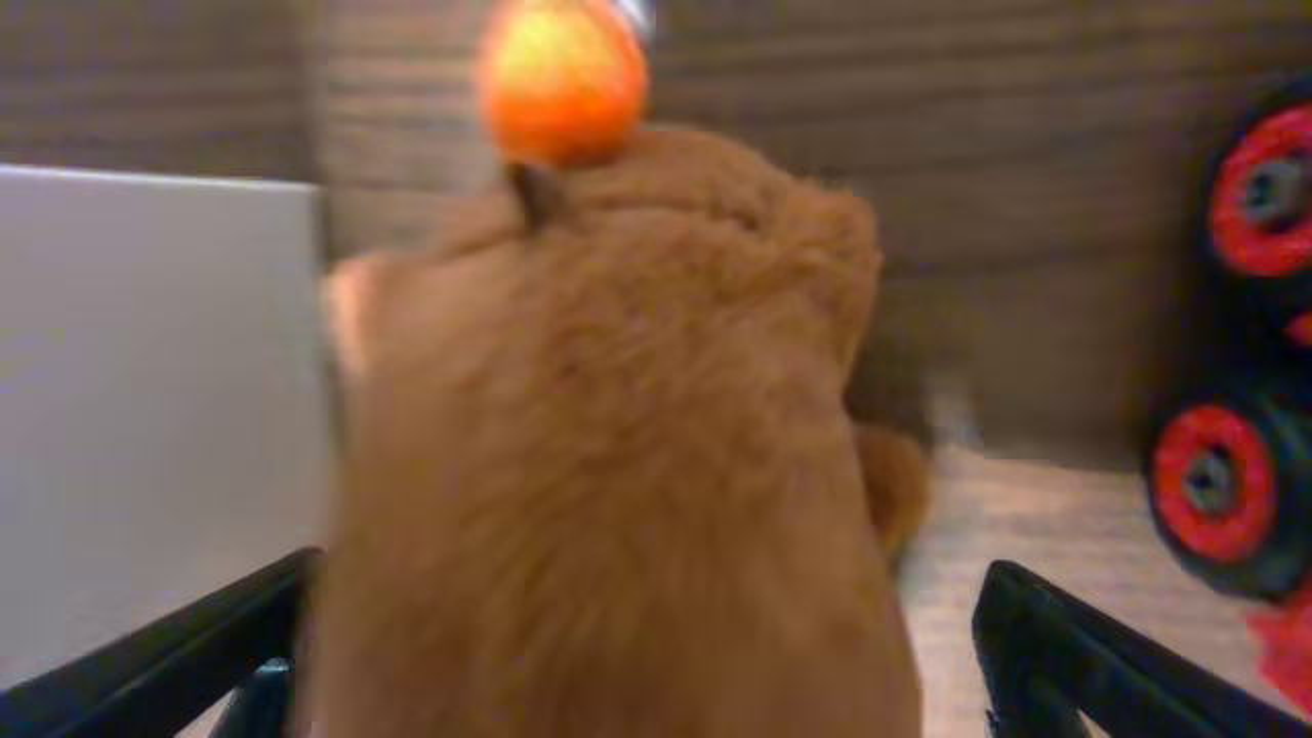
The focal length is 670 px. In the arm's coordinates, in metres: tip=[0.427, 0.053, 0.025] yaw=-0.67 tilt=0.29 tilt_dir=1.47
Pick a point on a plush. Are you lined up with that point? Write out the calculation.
Plush: at (613, 472)
Spot straight below the gripper: (679, 513)
Error right in the picture ≈ -0.004 m
Error up in the picture ≈ 0.023 m
Picture right, in the arm's axes = (cos(yaw), sin(yaw)) = (cos(-0.67), sin(-0.67)) = (0.784, -0.621)
Picture up, in the arm's axes = (-sin(yaw), cos(yaw)) = (0.621, 0.784)
Move = error right × picture right + error up × picture up = -0.004 × (0.784, -0.621) + 0.023 × (0.621, 0.784) = (0.011, 0.021) m
Goal = tip + move = (0.427, 0.053) + (0.011, 0.021) = (0.438, 0.074) m
Length of the move = √(0.011² + 0.021²) = 0.024 m
Lined up (within 0.02 m)? 0.024 ≥ 0.02, so no
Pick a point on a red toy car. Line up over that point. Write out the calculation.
Red toy car: at (1241, 411)
Spot straight below the gripper: (679, 513)
Error right in the picture ≈ 0.082 m
Error up in the picture ≈ 0.028 m
Picture right, in the arm's axes = (cos(yaw), sin(yaw)) = (cos(-0.67), sin(-0.67)) = (0.784, -0.621)
Picture up, in the arm's axes = (-sin(yaw), cos(yaw)) = (0.621, 0.784)
Move = error right × picture right + error up × picture up = 0.082 × (0.784, -0.621) + 0.028 × (0.621, 0.784) = (0.082, -0.029) m
Goal = tip + move = (0.427, 0.053) + (0.082, -0.029) = (0.509, 0.024) m
Length of the move = √(0.082² + (-0.029)²) = 0.087 m
Already lined up (within 0.02 m)? 0.087 ≥ 0.02, so no
